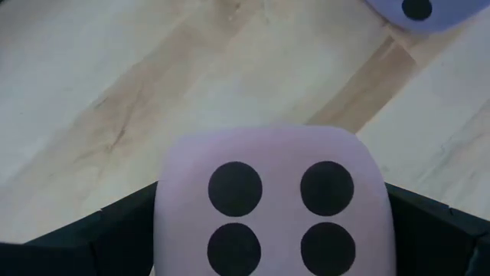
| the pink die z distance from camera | 70 mm |
